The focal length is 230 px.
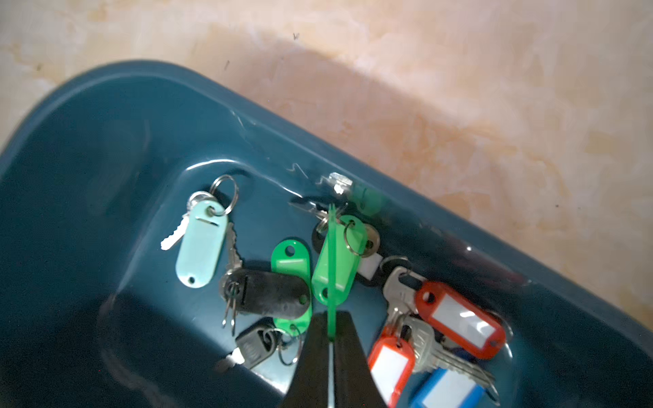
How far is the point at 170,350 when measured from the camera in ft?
0.439

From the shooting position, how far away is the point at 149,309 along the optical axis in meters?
0.136

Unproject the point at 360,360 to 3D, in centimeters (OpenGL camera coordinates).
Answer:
(1.0, -4.6, -7.0)

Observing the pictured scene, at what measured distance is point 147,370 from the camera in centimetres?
13.4

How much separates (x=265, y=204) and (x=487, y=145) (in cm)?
13.6

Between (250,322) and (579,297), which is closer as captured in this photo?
(579,297)

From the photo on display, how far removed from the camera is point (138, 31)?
0.152 metres

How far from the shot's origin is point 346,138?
141 mm

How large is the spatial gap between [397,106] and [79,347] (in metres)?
0.220

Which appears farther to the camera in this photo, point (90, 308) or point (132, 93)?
point (90, 308)

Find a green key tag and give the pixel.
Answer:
[332, 264]

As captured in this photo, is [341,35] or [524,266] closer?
[524,266]

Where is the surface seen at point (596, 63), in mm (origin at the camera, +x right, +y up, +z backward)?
(162, 78, -138)

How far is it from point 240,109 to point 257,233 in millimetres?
73

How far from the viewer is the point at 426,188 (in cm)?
13.6

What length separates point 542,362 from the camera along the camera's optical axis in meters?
0.108

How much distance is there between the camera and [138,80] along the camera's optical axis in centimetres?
8.7

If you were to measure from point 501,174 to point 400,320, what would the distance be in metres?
0.099
